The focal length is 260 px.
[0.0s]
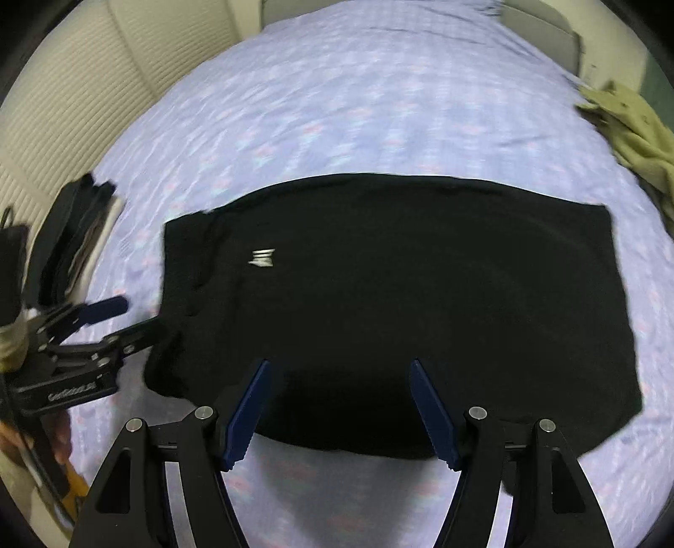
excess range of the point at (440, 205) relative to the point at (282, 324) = 4 centimeters
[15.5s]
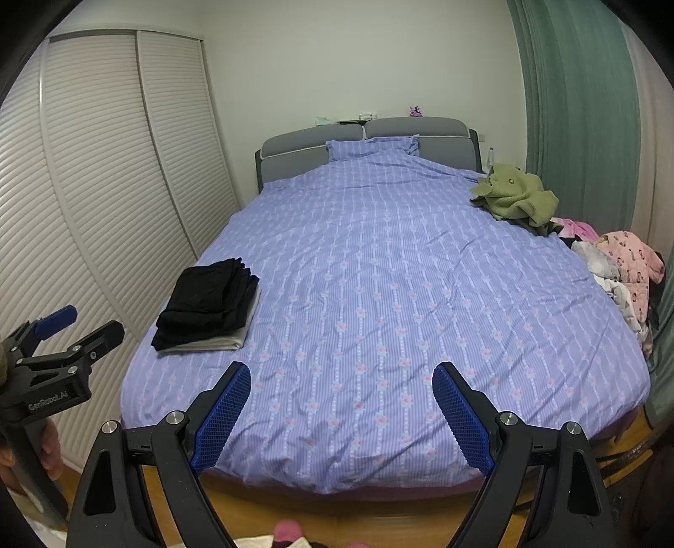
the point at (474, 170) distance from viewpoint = 175 centimeters
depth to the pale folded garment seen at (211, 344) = 65 centimeters
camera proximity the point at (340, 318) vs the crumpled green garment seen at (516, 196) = the point at (340, 318)
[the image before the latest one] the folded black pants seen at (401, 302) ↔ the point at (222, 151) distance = 32 centimeters
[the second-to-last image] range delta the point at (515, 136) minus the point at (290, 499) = 12 centimeters
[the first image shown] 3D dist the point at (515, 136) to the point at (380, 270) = 32 centimeters
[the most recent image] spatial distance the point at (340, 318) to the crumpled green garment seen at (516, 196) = 97 centimeters
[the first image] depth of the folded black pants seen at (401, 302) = 19 centimeters
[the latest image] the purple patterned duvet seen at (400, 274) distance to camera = 78 centimeters
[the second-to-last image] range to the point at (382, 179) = 23 centimeters
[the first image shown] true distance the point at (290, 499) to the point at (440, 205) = 29 centimeters
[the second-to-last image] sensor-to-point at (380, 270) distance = 20 centimeters
